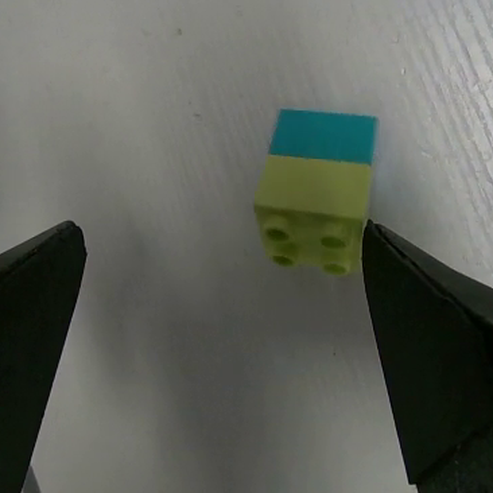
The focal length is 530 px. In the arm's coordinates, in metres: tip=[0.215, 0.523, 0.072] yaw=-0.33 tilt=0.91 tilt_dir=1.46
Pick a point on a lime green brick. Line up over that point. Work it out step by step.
Lime green brick: pixel (311, 200)
Going straight down, the gripper lands at: (265, 220)
Offset right in the picture ~ 0.024 m
Offset up in the picture ~ 0.010 m
Picture right, in the arm's axes = (cos(yaw), sin(yaw)) = (cos(-0.33), sin(-0.33)) = (0.946, -0.324)
Picture up, in the arm's axes = (-sin(yaw), cos(yaw)) = (0.324, 0.946)
Move = offset right * picture right + offset up * picture up = 0.024 * (0.946, -0.324) + 0.010 * (0.324, 0.946) = (0.026, 0.002) m
Goal = tip + move = (0.215, 0.523) + (0.026, 0.002) = (0.241, 0.525) m
Length of the move = sqrt(0.026**2 + 0.002**2) = 0.026 m
Lined up already (within 0.02 m)? 0.026 >= 0.02, so no
